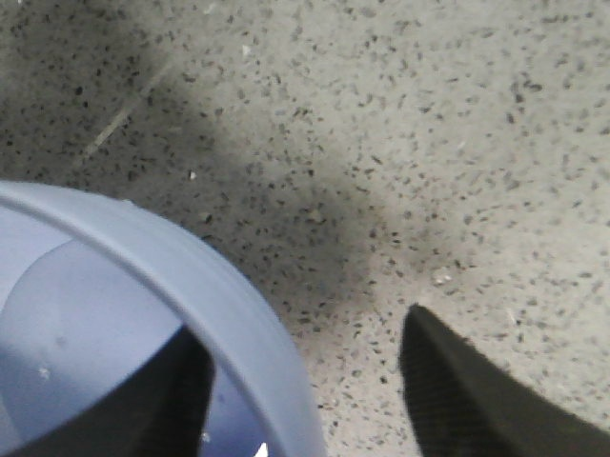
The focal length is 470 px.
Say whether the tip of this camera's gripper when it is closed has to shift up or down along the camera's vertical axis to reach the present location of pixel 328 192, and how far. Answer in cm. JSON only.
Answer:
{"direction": "up", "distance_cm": 4.0}

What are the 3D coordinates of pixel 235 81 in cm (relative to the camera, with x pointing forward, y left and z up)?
(14.4, 2.2, 4.2)

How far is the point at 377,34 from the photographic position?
13.3 centimetres

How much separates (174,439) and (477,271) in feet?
0.307

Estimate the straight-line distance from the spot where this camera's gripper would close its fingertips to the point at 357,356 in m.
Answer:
0.038

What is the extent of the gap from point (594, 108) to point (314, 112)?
75 mm

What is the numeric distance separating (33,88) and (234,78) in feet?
0.234

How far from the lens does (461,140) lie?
0.133m

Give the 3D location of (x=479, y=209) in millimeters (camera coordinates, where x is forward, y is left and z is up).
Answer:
(134, -49, 3)

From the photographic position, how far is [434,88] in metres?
0.132

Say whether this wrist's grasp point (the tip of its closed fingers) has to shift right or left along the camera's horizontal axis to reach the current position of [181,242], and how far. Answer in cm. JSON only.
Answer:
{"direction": "left", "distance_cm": 2.6}

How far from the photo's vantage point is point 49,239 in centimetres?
14.8

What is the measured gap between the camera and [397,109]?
0.135 m

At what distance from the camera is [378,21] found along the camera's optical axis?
133mm

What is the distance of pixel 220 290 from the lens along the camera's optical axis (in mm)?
85

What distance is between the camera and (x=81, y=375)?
6.46 inches

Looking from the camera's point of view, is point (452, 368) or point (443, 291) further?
point (443, 291)

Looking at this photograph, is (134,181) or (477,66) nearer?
(477,66)

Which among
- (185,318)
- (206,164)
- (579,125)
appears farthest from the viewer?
(206,164)

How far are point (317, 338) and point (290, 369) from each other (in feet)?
0.204

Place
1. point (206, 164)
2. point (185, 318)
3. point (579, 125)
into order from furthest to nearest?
1. point (206, 164)
2. point (579, 125)
3. point (185, 318)

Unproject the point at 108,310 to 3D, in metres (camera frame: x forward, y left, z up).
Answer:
(0.156, 0.067, -0.031)

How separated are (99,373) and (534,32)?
0.564 feet

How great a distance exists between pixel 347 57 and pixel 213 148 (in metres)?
0.050

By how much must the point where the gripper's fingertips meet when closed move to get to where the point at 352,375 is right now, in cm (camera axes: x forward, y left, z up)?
(3.4, -1.3, -1.9)

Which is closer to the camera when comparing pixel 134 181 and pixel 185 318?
pixel 185 318

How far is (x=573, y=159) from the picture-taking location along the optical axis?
0.127 metres
